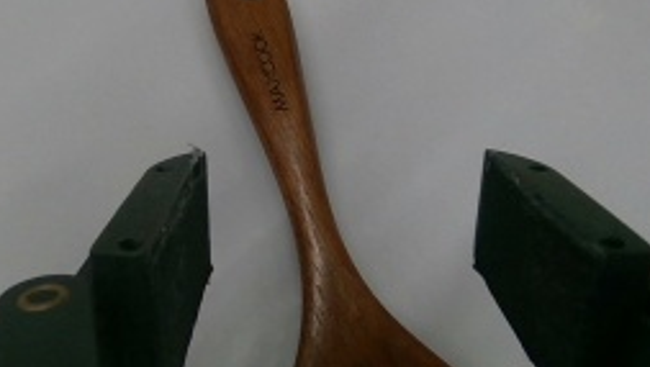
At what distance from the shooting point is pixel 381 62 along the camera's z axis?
16.9cm

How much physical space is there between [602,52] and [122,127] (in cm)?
14.7

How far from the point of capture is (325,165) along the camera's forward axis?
16.0cm

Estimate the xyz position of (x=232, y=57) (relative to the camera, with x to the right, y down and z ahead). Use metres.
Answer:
(-0.026, -0.036, 0.155)

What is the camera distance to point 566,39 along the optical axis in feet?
0.572

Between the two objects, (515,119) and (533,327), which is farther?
(515,119)

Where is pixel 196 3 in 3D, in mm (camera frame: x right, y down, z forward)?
(-41, -57, 171)

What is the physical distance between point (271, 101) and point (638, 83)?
11.1 centimetres

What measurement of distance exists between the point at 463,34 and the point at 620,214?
0.068 metres

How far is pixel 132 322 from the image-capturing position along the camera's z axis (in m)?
0.069

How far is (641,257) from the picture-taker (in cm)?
7.1

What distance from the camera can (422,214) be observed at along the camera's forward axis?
158 mm

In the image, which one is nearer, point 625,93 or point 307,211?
point 307,211

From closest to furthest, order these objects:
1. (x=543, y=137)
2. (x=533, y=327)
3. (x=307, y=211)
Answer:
(x=533, y=327)
(x=307, y=211)
(x=543, y=137)

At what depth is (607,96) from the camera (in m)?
0.170

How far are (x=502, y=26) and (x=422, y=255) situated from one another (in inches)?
3.00

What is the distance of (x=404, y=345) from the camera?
135mm

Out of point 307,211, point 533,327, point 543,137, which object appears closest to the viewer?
point 533,327

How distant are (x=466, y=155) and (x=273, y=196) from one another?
2.23 inches

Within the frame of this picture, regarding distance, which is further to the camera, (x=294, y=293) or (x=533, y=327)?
(x=294, y=293)

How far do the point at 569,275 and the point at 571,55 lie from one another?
117 millimetres

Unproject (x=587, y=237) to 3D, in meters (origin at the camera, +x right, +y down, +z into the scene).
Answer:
(0.034, 0.007, 0.075)

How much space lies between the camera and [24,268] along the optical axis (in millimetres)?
147
